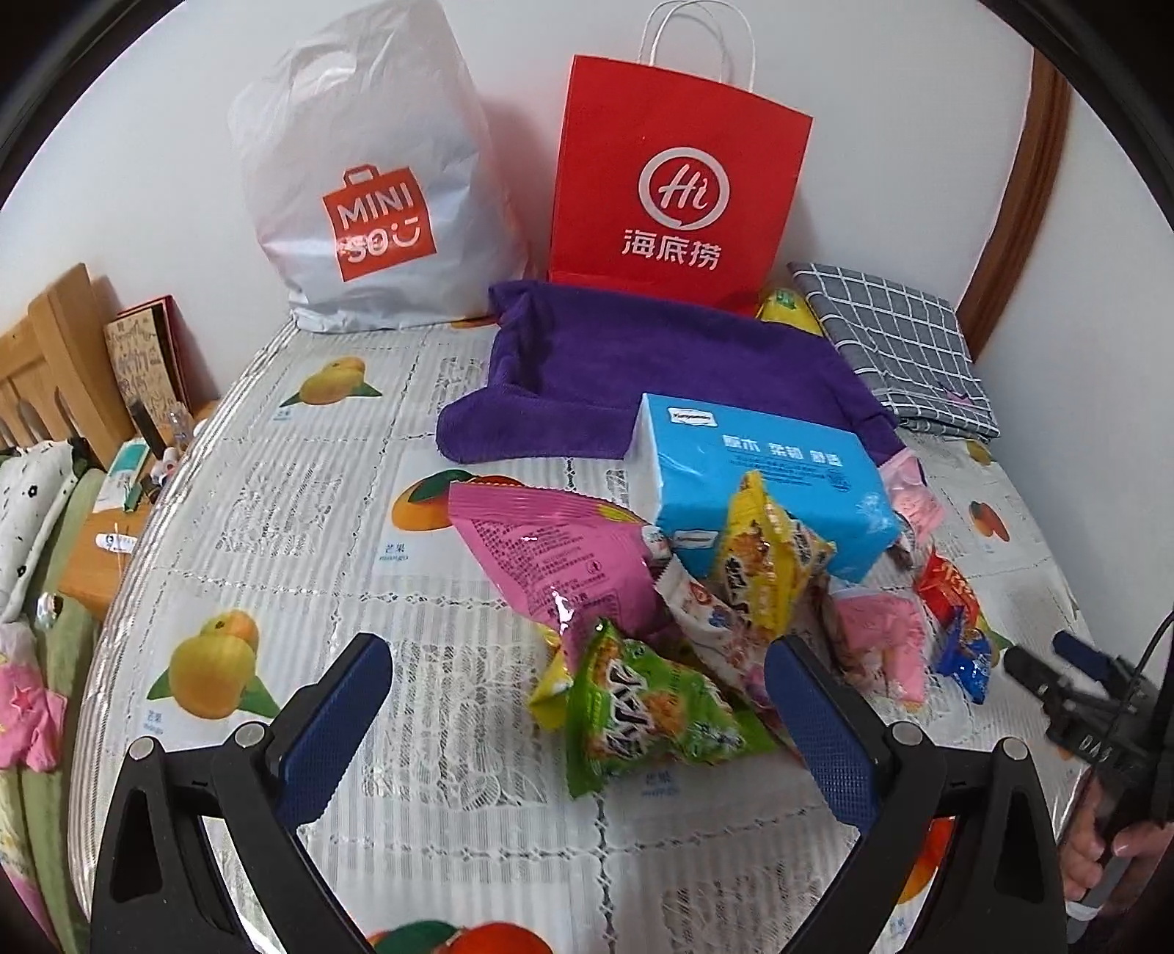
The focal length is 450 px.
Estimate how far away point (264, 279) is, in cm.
43.4
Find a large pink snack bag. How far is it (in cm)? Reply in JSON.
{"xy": [564, 558], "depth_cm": 17.2}
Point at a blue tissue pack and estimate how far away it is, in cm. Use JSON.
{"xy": [690, 452], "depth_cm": 22.1}
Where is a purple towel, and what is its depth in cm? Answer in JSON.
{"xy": [577, 356], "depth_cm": 37.4}
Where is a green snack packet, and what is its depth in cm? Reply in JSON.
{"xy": [637, 707], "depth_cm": 14.6}
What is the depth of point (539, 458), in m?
0.289
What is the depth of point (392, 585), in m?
0.214
